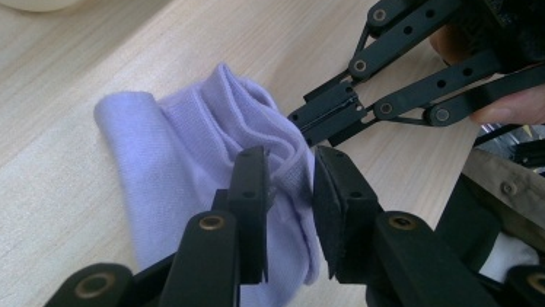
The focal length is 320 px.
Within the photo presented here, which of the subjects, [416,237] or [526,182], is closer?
[416,237]

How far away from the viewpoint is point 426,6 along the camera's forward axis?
0.129 m

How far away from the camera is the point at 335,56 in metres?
0.198

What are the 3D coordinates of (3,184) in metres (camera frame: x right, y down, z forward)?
(-0.105, 0.012, 0.118)

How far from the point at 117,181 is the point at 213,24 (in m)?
0.095

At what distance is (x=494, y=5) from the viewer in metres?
0.116

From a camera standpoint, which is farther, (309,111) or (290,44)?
(290,44)

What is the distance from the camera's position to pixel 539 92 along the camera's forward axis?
0.126 meters

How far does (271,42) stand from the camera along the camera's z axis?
18.0 centimetres

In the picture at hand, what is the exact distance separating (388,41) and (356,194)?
0.290 feet

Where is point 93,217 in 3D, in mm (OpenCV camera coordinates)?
(-75, 27, 129)

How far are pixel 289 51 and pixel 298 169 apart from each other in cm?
10.4

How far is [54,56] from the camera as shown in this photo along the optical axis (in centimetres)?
13.3

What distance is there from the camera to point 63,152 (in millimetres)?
128

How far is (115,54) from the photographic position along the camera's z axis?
0.144 m

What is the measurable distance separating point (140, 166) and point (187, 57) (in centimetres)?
7.0

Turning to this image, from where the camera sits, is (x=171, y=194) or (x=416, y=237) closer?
(x=416, y=237)

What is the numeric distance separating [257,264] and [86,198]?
3.65 inches

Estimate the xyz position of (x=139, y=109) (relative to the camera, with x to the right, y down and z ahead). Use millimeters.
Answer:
(-54, -18, 125)

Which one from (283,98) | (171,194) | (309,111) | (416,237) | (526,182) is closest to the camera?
(416,237)

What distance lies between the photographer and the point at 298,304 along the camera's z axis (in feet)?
0.511

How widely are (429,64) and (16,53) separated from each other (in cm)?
24.0

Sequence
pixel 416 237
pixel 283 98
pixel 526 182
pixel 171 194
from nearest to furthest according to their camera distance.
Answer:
pixel 416 237
pixel 171 194
pixel 283 98
pixel 526 182
